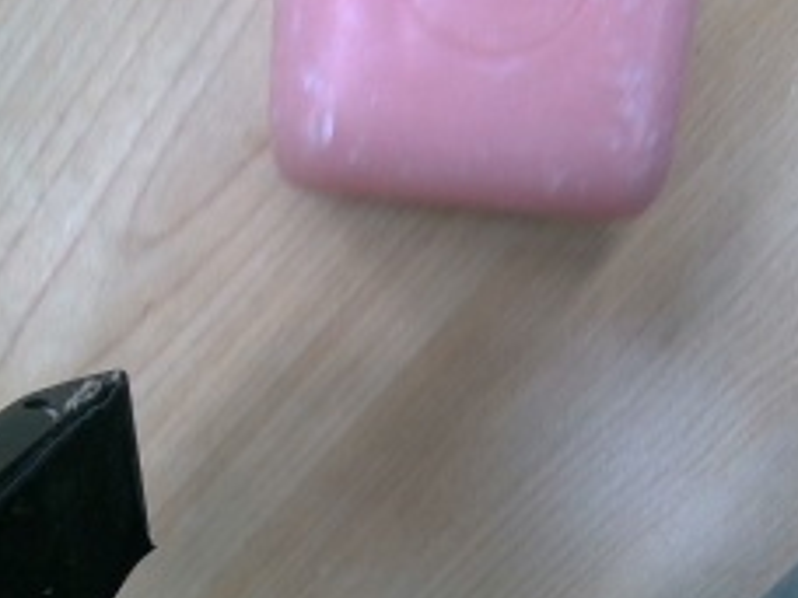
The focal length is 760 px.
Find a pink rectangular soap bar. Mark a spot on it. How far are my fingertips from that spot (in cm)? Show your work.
Where the fingertips would meet: at (502, 402), depth ≈ 11.2 cm
Pink rectangular soap bar: at (477, 82), depth ≈ 9.0 cm
Forward = object depth − fingertip depth = 9.0 − 11.2 = -2.2 cm
Right of the fingertips ≈ -0.5 cm
Down from the fingertips ≈ -3.8 cm
Straight-line distance = √(forward² + right² + down²) = √((-2.2)² + (-0.5)² + (-3.8)²) = 4.4 cm
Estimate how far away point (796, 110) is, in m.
0.120
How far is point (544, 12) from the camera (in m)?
0.088
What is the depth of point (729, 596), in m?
0.143
